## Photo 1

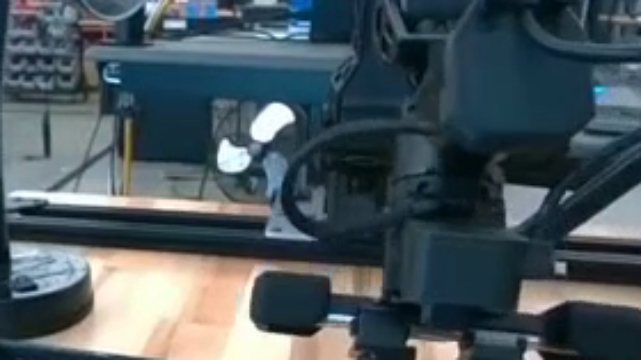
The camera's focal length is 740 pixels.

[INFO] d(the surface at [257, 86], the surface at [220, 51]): 8 cm
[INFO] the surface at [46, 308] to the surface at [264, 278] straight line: 20 cm
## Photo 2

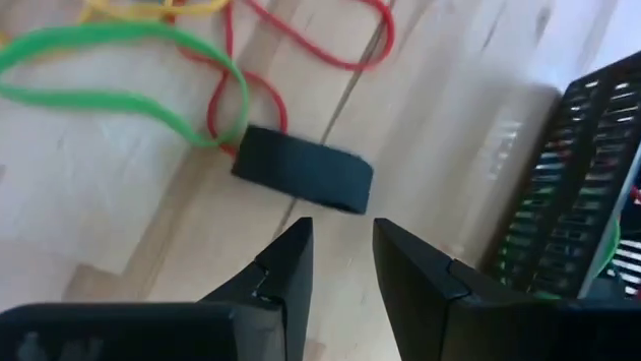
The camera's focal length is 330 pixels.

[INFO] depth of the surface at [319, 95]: 14 cm
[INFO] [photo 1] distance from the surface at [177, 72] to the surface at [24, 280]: 63 cm
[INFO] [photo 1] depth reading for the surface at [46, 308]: 50 cm
